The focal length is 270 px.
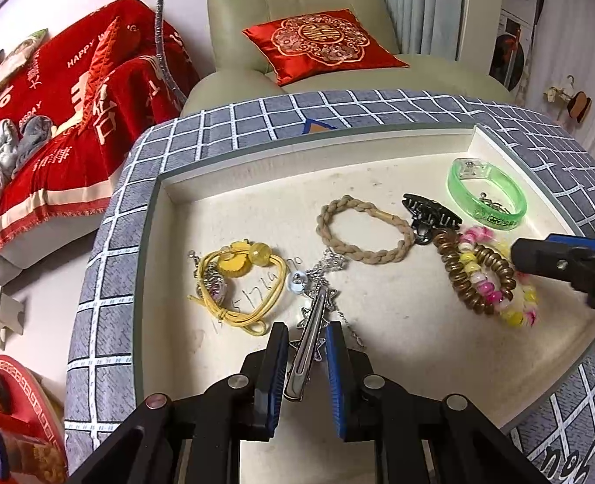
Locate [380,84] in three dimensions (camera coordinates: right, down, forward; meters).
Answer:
(0.203, -0.402, 0.577)

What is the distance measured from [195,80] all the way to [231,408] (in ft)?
4.768

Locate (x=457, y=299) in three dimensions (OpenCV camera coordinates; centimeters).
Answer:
(9.1, 3.1, 13.2)

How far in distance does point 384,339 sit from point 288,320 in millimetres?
50

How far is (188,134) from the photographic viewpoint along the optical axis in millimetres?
283

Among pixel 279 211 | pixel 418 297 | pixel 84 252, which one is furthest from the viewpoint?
pixel 84 252

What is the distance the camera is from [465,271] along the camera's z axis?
0.125m

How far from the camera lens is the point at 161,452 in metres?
0.047

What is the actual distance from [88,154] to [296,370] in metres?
0.842

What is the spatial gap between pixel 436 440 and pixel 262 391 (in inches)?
2.22

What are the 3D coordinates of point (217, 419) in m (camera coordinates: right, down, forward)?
(-0.022, 0.047, 0.059)

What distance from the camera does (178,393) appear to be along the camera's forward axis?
111mm

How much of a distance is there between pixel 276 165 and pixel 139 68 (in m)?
0.654

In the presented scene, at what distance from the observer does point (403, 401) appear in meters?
0.064

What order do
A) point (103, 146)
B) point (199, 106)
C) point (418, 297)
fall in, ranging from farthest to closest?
1. point (103, 146)
2. point (199, 106)
3. point (418, 297)

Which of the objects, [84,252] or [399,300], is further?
[84,252]

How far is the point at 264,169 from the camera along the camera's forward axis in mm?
198

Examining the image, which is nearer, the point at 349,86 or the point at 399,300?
the point at 399,300

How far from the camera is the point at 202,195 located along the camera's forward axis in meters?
0.198

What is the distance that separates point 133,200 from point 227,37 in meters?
0.927

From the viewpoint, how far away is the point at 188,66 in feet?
3.346

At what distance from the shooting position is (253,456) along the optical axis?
9.4cm

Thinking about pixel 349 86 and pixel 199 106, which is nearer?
pixel 199 106
